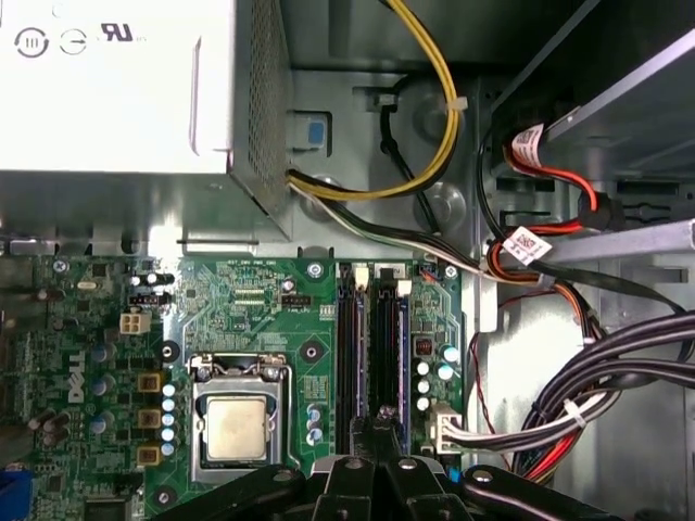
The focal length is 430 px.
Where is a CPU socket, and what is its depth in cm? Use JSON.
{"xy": [242, 391], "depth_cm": 22.0}
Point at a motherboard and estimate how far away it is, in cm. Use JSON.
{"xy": [160, 379], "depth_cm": 21.6}
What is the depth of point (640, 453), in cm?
25.3
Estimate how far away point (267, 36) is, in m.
0.138
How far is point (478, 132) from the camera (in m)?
0.242
